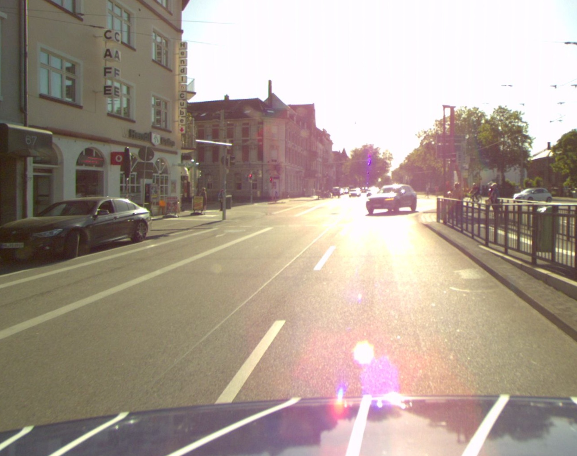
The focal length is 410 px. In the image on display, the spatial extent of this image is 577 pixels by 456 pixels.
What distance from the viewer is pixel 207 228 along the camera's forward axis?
18.5 meters

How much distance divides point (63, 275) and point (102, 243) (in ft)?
8.72

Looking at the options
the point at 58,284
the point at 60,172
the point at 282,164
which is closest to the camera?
the point at 58,284

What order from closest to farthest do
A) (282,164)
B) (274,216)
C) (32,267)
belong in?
(32,267) < (274,216) < (282,164)

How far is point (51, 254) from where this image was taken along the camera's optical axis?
35.0 ft

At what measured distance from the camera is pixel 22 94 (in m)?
16.4

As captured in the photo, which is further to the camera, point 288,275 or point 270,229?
point 270,229

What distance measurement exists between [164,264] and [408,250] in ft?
19.2

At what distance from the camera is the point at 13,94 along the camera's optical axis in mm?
16187

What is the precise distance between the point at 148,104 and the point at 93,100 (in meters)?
4.48

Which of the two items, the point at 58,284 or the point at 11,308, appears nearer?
the point at 11,308

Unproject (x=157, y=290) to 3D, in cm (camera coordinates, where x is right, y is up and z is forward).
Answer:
(-213, -104, 775)

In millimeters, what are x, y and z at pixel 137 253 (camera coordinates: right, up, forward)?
(-3938, -635, 12369)

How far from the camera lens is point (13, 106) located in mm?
16227

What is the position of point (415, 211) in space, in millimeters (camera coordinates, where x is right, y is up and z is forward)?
(8160, 990, 24522)

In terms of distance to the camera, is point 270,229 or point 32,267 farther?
point 270,229

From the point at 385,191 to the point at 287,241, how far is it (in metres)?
13.5

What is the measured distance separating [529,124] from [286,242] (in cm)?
7579

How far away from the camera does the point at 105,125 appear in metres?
20.9

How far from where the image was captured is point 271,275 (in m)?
8.27

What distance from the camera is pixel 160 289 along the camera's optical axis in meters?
7.73

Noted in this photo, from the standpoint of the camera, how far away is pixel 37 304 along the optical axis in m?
7.39

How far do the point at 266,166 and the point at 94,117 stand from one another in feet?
122
